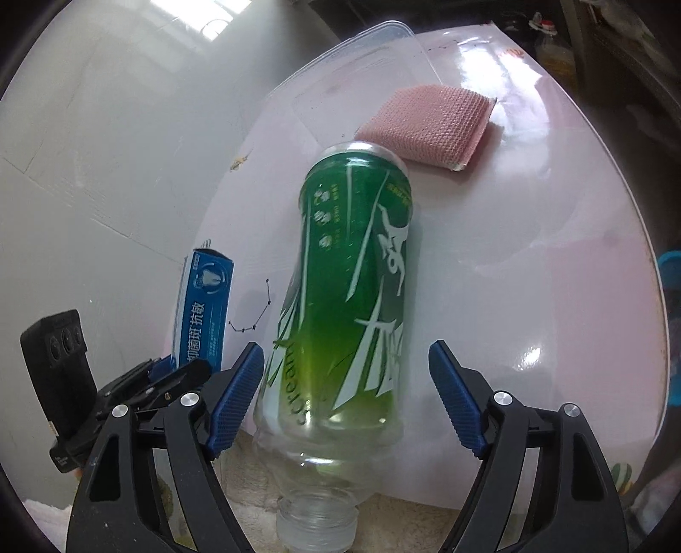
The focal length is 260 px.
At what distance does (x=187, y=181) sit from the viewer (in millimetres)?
429

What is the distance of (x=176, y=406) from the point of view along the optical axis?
2.49 inches

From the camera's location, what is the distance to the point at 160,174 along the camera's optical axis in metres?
0.379

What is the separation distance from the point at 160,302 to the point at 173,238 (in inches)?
4.86

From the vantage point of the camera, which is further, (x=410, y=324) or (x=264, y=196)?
(x=264, y=196)

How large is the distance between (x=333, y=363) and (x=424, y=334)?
0.241 feet

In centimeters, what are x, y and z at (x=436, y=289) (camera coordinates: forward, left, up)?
(16.9, -6.1, -0.7)

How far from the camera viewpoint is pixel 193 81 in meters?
0.389

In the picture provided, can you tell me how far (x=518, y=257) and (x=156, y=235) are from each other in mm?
527

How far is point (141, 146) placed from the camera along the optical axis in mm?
333

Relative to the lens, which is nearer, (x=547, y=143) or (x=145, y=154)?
(x=547, y=143)

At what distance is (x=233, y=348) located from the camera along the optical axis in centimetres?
27.5

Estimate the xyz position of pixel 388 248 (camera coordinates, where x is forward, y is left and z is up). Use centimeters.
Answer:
(14.1, -2.3, 1.6)

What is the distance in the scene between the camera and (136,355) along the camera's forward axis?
34.3 cm

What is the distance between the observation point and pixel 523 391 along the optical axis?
0.365 ft

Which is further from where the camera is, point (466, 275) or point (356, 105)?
point (356, 105)

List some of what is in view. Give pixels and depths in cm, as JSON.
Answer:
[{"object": "pink sponge", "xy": [430, 123], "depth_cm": 17.8}, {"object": "green-labelled plastic bottle", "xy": [349, 298], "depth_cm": 12.7}]

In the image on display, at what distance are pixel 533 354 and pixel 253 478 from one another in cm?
28.5
